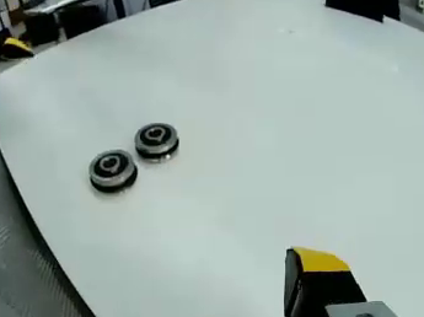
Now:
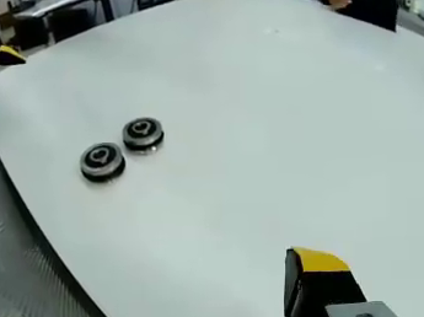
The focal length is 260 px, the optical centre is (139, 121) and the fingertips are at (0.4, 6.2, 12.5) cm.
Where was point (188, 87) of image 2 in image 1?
[202, 89]
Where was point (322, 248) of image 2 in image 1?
[324, 249]
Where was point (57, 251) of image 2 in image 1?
[59, 261]
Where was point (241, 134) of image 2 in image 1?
[255, 140]
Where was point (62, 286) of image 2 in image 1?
[63, 294]
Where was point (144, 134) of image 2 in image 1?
[158, 141]
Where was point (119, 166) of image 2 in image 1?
[131, 176]
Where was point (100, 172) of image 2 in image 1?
[110, 182]
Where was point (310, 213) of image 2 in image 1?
[318, 217]
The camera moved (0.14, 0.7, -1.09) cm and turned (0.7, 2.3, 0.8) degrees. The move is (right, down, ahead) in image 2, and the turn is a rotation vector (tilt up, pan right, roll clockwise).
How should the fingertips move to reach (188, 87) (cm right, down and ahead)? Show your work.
In image 1: (202, 89)
Lens distortion: small
With the camera's turn undone = (202, 89) rotated by (-0.7, -2.3, -0.8) degrees = (191, 92)
Shift in y = 92 - 87 = 5 px, too small to triangulate
Depth ≈ 34.4 cm
Right of the camera = (x - centre x) · depth / focal length = (188 - 139) · 34.4 / 260 = 6.5 cm
Down from the camera = (y - centre y) · depth / focal length = (87 - 121) · 34.4 / 260 = -4.5 cm
From the fingertips = (right, down, depth) - fingertips = (6.5, -4.5, 34.4) - (0.4, 6.2, 12.5) = (6.1, -10.7, 21.9) cm
Would closing now pinch that exact spot? no
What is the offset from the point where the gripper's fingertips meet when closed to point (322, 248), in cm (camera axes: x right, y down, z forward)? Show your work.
In image 1: (324, 249)
Lens distortion: too large to triangulate
Depth ≈ 13.7 cm
Right of the camera ≈ 13.2 cm
Down from the camera ≈ 9.3 cm
From the fingertips = (right, down, depth) - fingertips = (13.2, 9.3, 13.7) - (0.4, 6.2, 12.5) = (12.8, 3.1, 1.2) cm
Would closing now pinch that exact spot? no
